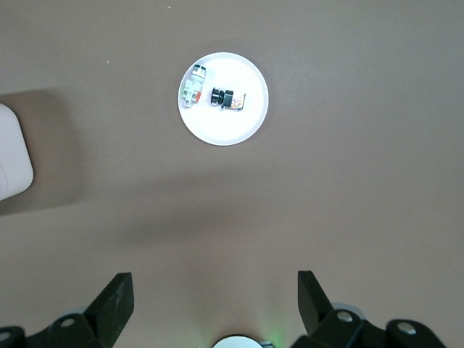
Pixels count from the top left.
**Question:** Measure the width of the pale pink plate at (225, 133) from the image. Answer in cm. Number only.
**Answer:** 18.6

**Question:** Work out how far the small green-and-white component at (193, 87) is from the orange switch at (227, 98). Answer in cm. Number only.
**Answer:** 7.2

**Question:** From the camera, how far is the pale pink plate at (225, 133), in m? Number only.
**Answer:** 0.598

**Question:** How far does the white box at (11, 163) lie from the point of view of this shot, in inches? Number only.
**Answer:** 21.6

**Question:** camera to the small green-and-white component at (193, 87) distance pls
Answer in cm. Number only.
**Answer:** 55.1

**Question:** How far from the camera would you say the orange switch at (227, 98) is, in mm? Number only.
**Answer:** 572

